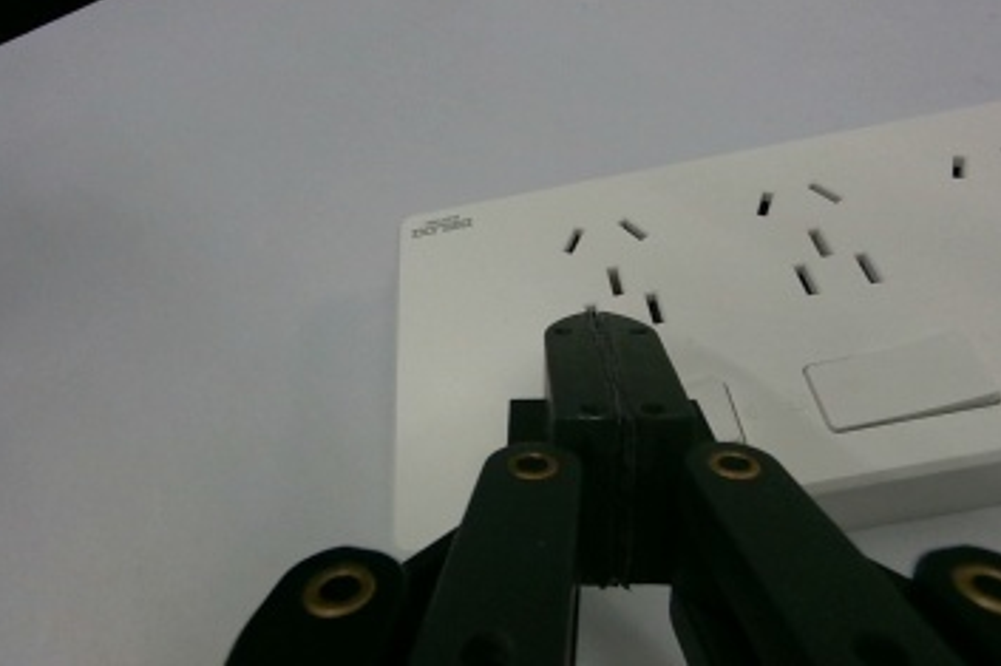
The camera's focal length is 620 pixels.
Does moving the white power strip to the image centre require decreasing its x-coordinate?
yes
Relative to the white power strip, is the camera's pointing error a rightward one?
no
